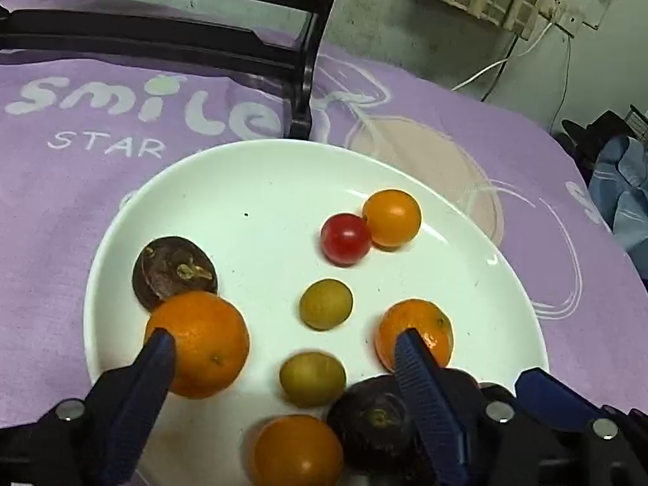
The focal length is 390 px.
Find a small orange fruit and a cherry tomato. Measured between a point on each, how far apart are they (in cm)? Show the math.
Small orange fruit: pixel (390, 217), depth ≈ 23.8 cm
Cherry tomato: pixel (345, 240), depth ≈ 22.3 cm
Gap in the image plane ≈ 3.4 cm
Depth gap = 23.8 - 22.3 = 1.5 cm
Total distance = sqrt(gap in the image plane^2 + depth gap^2) = sqrt(3.4^2 + 1.5^2) = 3.7 cm
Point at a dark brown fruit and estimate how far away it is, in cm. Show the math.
Position in the image: (174, 271)
Opposite edges: (131, 282), (209, 259)
Size in the image = sqrt((209 - 131)^2 + (282 - 259)^2) = 81 px
Physical size ≈ 3.9 cm
Depth = focal length * physical size / size in the image = 390 * 3.9 / 81 = 18.8 cm
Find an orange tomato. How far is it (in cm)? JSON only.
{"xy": [297, 462], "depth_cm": 12.3}
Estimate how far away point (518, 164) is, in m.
0.386
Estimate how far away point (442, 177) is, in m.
0.324
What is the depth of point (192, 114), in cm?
29.6
